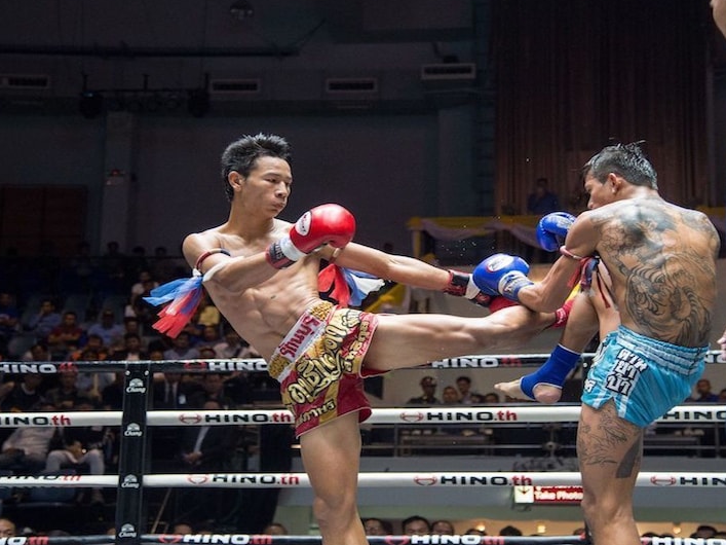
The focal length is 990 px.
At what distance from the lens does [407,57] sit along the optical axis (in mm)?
14409

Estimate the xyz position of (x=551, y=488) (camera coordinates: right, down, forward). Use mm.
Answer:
(1615, 1848, 8386)

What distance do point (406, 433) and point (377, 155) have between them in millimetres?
6879

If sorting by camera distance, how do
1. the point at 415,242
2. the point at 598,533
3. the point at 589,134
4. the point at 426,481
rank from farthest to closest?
the point at 589,134
the point at 415,242
the point at 426,481
the point at 598,533

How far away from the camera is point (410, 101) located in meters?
14.3

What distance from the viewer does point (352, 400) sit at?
2939 millimetres

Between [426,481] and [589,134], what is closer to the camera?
[426,481]

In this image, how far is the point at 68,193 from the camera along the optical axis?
15.0 metres

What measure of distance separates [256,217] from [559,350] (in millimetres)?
1097

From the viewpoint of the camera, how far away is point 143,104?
14.2 m

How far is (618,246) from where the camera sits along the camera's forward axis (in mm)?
2615

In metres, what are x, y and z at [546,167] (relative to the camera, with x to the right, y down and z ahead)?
(2.49, -1.42, 13.29)

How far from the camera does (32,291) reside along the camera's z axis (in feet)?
41.1

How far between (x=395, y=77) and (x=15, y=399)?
860 cm

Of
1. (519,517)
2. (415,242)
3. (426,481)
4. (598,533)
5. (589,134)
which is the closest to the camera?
(598,533)

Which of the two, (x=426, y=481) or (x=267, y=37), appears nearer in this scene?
(x=426, y=481)

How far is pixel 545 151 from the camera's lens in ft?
43.8

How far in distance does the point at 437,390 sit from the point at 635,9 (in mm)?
6722

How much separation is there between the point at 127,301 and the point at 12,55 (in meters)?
5.04

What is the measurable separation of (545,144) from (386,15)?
299 centimetres

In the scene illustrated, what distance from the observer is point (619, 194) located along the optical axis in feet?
9.30

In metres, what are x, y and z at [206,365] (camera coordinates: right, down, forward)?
(-0.54, 0.32, 3.47)

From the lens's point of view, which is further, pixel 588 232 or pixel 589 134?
pixel 589 134
